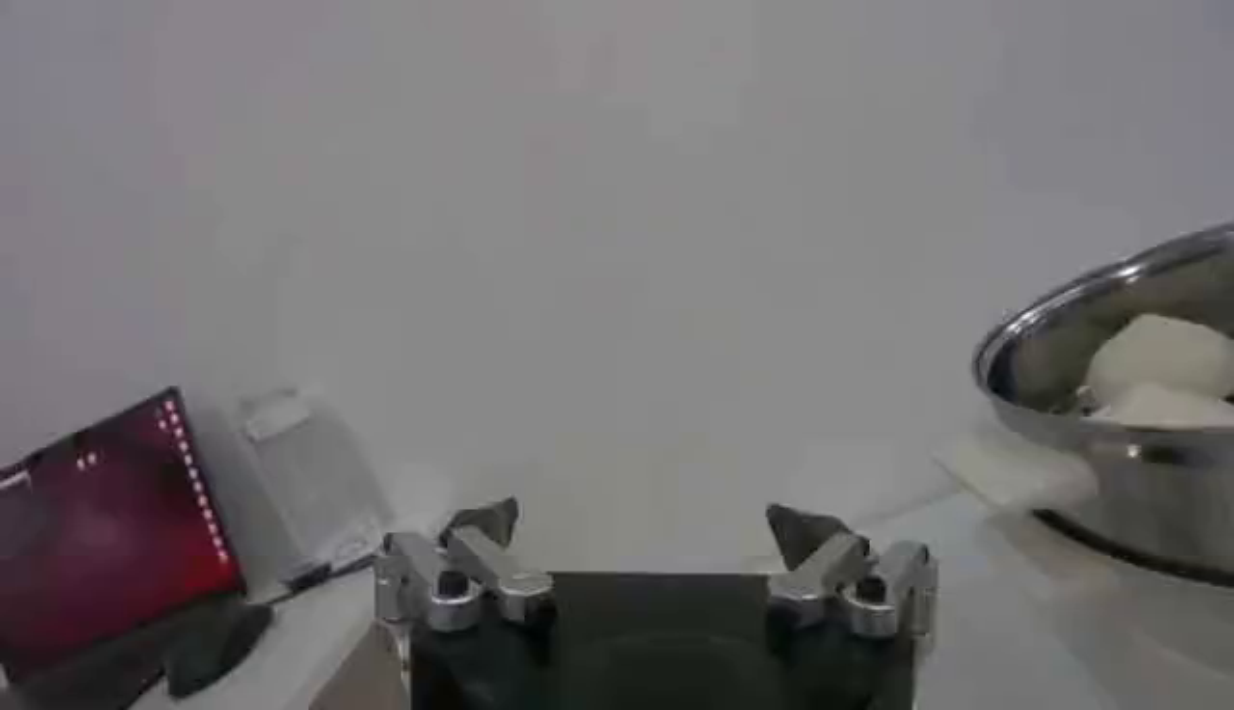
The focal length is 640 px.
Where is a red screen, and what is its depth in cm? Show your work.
Position in the image: (97, 550)
Edge pixels: (55, 442), (131, 629)
Apparent size = √((131 - 55)² + (629 - 442)²) = 202 px
True size ≈ 24.2 cm
Depth = focal length × true size / apparent size = 640 × 24.2 / 202 = 76.7 cm
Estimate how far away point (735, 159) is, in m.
0.618
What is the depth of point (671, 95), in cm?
61.2
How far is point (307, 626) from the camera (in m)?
0.557
